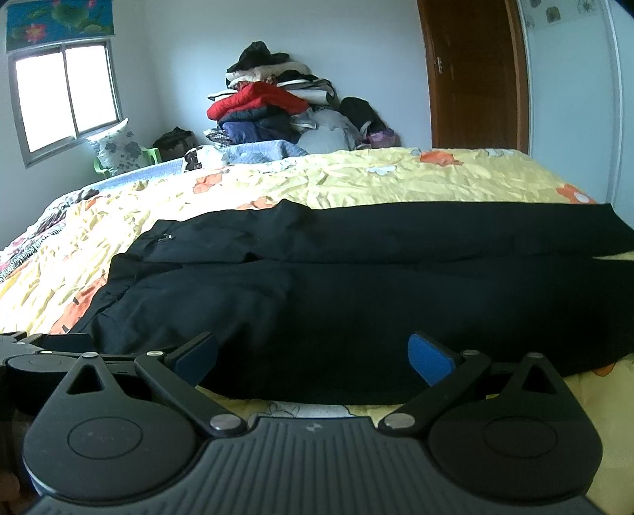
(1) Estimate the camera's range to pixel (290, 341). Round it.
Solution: 22 centimetres
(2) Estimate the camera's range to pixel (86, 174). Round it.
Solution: 177 centimetres
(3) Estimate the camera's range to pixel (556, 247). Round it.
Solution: 24 centimetres
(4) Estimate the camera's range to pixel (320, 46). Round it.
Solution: 193 centimetres
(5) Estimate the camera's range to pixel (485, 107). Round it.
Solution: 185 centimetres
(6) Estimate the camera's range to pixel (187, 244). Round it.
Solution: 37 centimetres
